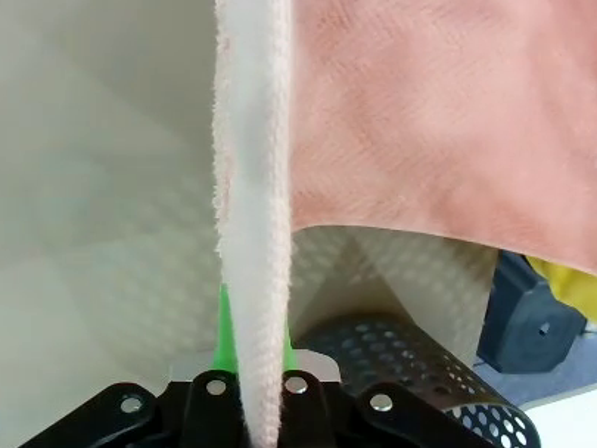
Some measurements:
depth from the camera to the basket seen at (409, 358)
Around 0.441 m
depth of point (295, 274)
Around 0.514 m
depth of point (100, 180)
Around 0.445 m
